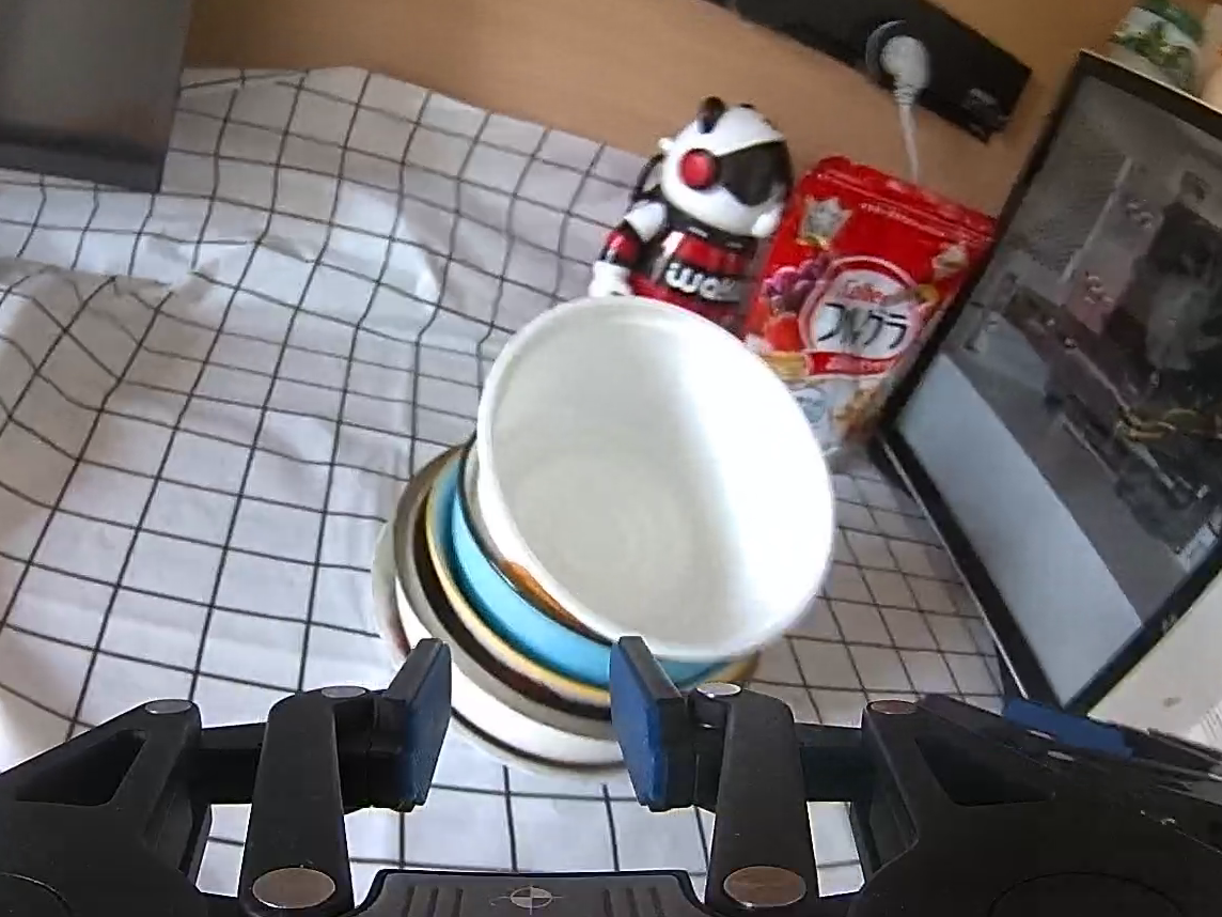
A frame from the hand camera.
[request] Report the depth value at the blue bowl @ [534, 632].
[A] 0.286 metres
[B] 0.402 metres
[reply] [A]
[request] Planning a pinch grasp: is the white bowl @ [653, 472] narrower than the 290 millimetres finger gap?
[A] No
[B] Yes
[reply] [B]
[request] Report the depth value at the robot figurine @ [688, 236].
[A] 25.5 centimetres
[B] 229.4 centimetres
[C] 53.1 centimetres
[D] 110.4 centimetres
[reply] [C]
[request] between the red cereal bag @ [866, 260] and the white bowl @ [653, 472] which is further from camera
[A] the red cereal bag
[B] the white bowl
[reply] [A]
